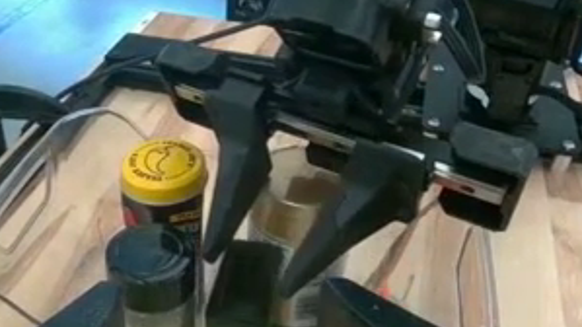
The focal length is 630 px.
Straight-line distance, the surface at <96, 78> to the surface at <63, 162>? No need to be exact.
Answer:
about 12 cm
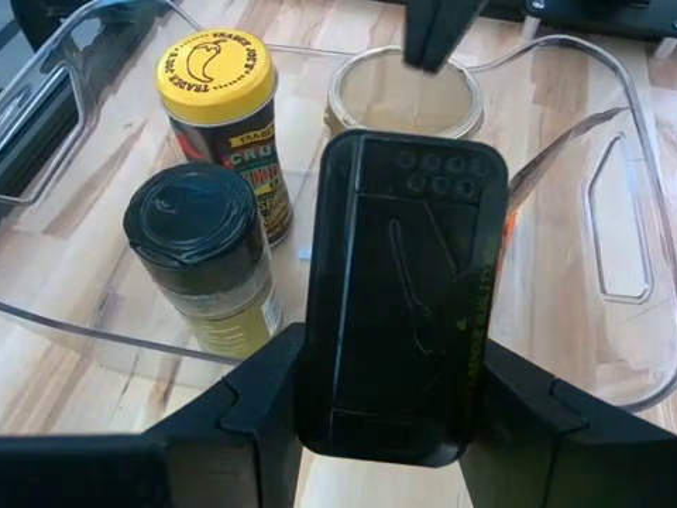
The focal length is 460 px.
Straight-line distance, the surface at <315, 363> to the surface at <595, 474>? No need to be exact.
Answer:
about 4 cm
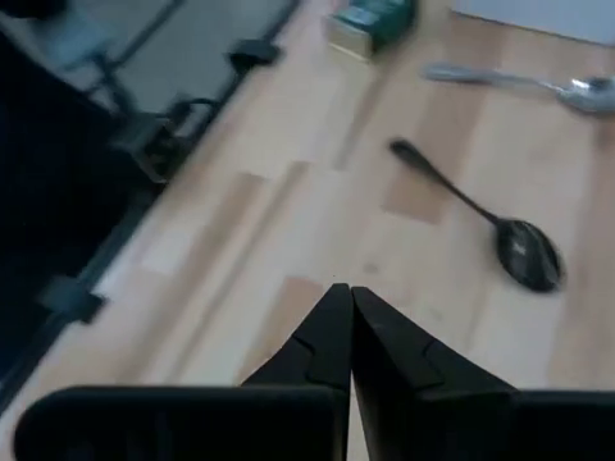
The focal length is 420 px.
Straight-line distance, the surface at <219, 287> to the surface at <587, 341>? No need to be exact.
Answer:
about 24 cm
